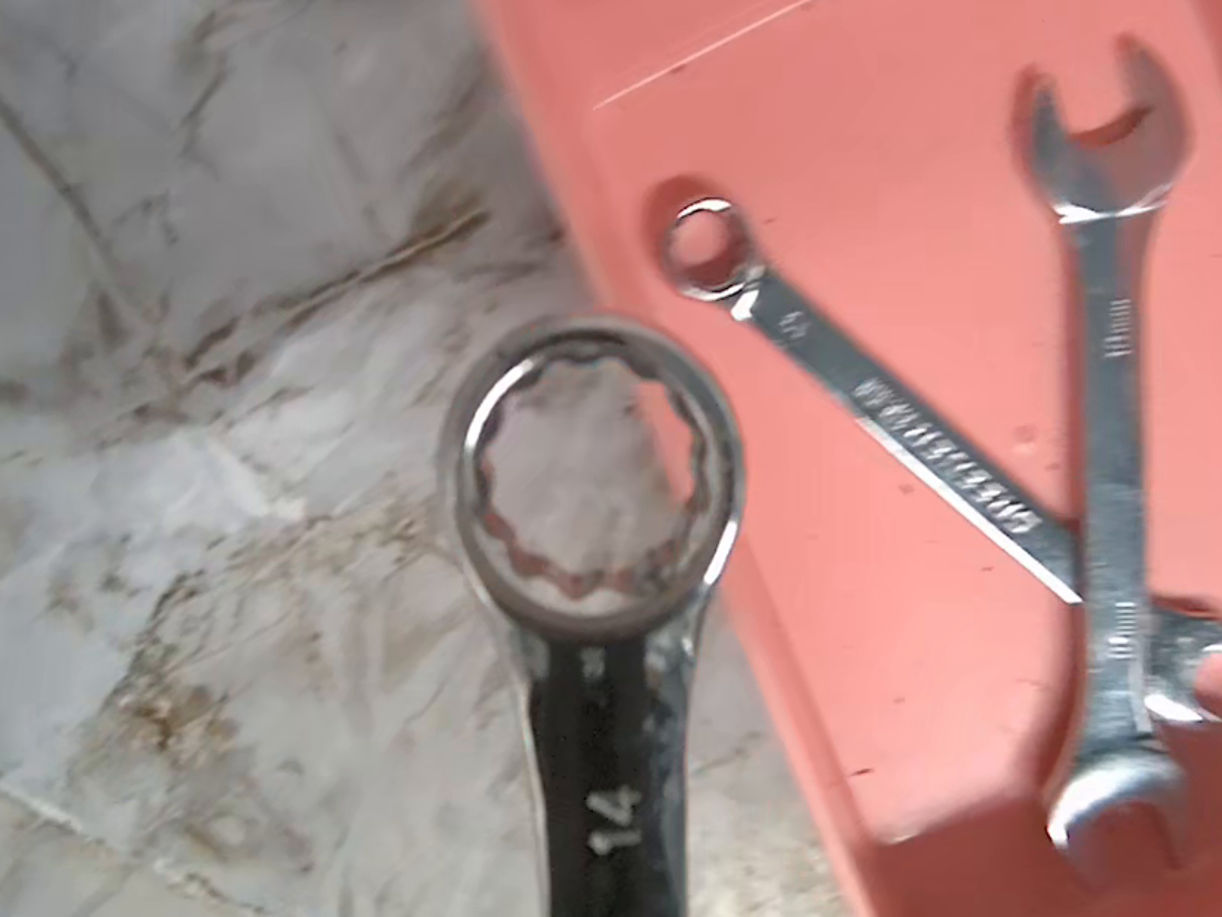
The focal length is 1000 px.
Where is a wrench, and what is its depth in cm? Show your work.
Position in the image: (734, 279)
Opposite edges: (674, 217), (1075, 601)
Span in pixels = √((1075 - 674)² + (601 - 217)²) = 555 px
Physical span ≈ 12.3 cm
Depth = focal length · physical span / span in pixels = 1000 · 12.3 / 555 = 22.2 cm
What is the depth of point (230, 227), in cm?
22.6
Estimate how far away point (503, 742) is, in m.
0.239
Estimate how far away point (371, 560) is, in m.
0.235
